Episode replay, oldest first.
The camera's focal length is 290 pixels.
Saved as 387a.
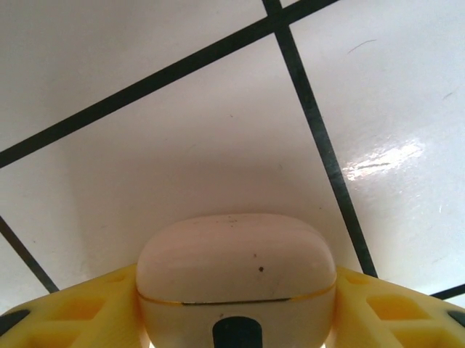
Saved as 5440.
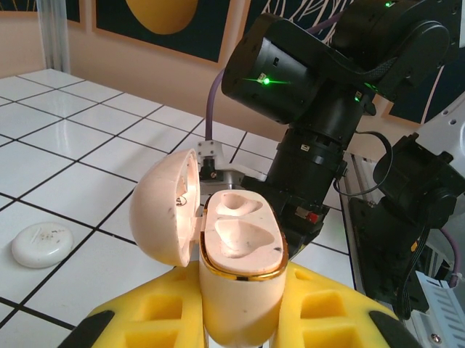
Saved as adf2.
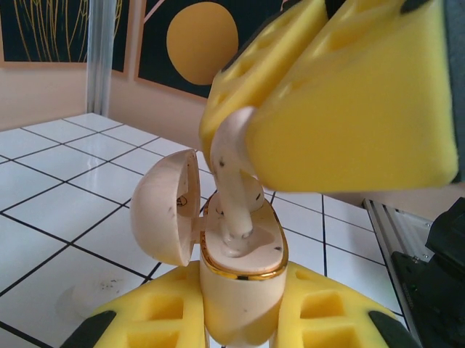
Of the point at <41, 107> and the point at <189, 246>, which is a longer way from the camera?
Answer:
The point at <41, 107>.
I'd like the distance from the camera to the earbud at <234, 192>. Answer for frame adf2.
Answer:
6.9 centimeters.
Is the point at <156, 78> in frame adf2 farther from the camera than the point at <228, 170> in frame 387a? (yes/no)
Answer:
Yes.
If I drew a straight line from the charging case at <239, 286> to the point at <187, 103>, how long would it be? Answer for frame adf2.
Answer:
69.7 centimeters.
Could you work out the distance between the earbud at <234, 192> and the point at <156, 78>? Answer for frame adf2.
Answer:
72.2 centimeters.
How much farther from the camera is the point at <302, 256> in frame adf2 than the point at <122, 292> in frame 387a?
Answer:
34.2 centimeters.
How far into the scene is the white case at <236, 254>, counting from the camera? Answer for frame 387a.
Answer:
6.7 centimeters.
